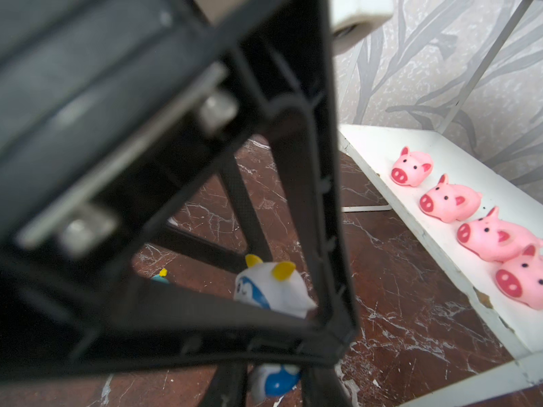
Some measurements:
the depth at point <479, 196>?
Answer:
approximately 20.1 cm
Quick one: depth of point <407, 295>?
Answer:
approximately 34.2 cm
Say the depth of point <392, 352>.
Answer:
approximately 28.0 cm
